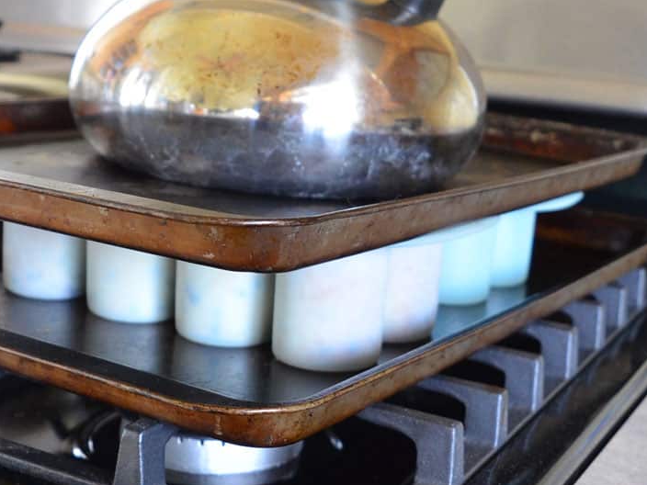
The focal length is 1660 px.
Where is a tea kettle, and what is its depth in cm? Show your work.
Position in the image: (280, 36)
Endpoints: (98, 23), (466, 52)
Span in the image = sqrt((466 - 98)^2 + (52 - 23)^2) = 369 px
Physical span ≈ 17.8 cm
Distance = focal length * physical span / span in the image = 1660 * 17.8 / 369 = 80.1 cm
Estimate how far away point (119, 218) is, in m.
0.685
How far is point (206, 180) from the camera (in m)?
0.793
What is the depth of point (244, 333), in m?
0.815
